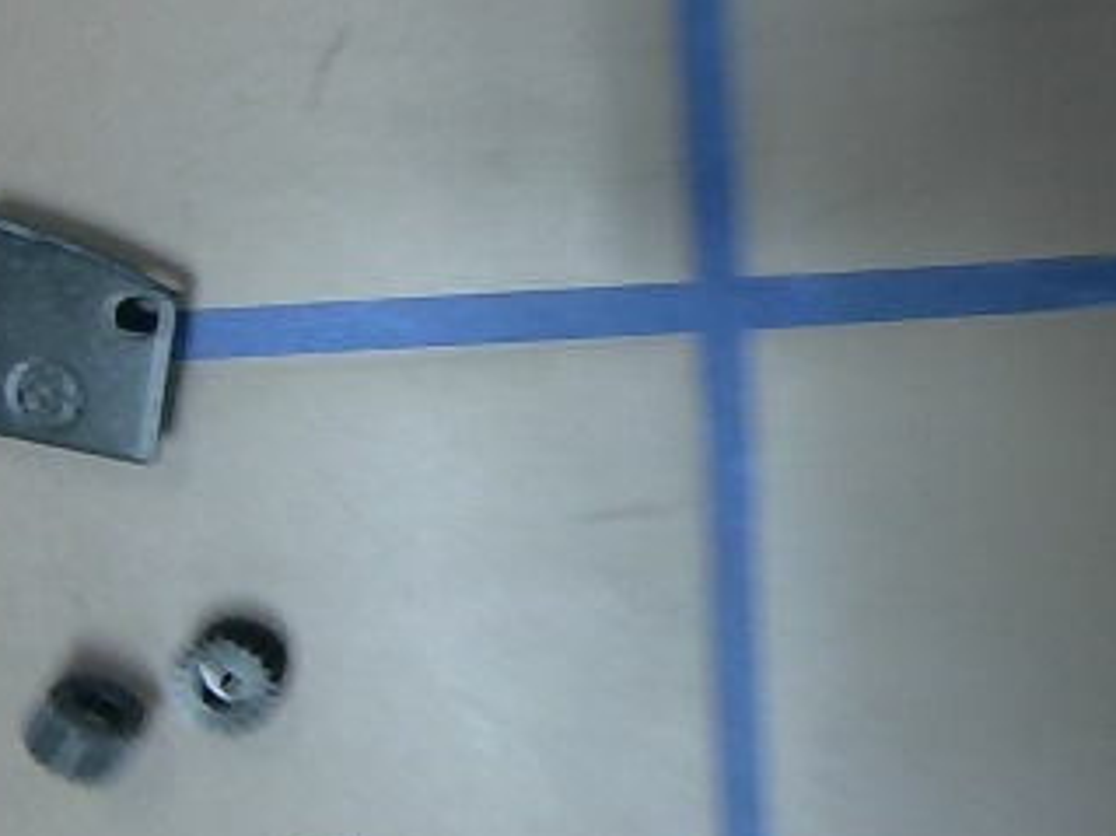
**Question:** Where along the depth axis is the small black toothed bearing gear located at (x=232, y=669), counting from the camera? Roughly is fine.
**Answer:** 0.35 metres

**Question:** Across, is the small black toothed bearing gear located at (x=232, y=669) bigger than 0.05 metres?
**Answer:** no

